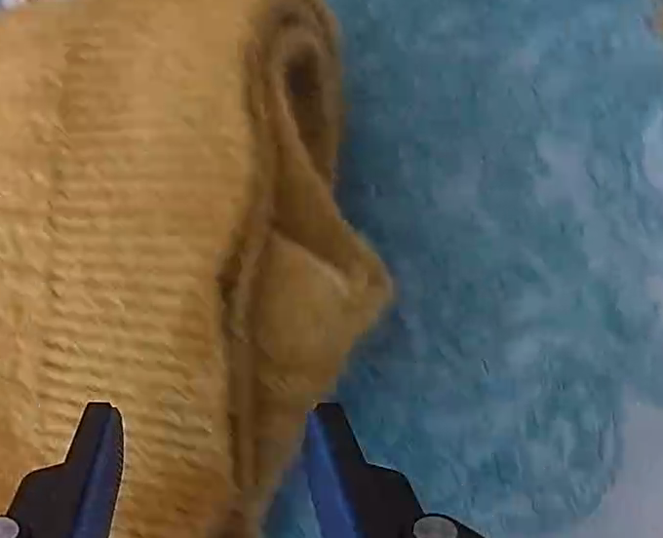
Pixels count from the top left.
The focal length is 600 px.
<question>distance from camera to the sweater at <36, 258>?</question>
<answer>142 millimetres</answer>
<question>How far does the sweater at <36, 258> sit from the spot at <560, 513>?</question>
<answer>153 millimetres</answer>
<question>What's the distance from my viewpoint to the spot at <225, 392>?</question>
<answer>127 millimetres</answer>
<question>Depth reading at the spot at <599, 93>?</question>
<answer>140 millimetres</answer>
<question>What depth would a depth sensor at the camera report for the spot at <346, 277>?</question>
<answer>138 millimetres</answer>
